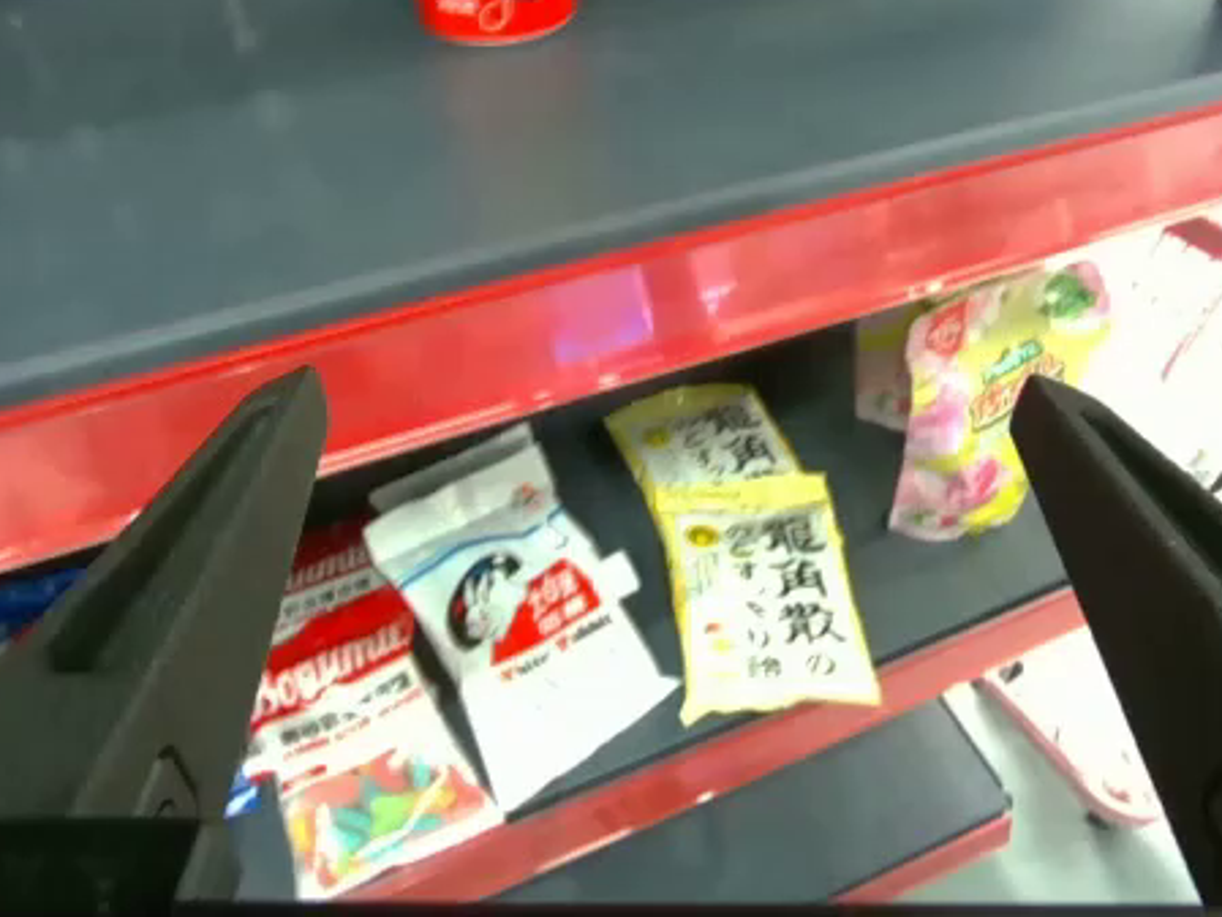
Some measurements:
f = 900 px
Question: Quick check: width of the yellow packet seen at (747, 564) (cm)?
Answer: 12.8 cm

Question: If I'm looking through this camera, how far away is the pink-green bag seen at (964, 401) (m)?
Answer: 0.608 m

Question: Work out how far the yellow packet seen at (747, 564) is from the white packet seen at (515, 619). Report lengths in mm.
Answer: 173 mm

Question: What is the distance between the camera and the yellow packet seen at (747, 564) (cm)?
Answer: 65.4 cm

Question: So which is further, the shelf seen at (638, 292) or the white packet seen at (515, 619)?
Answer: the white packet

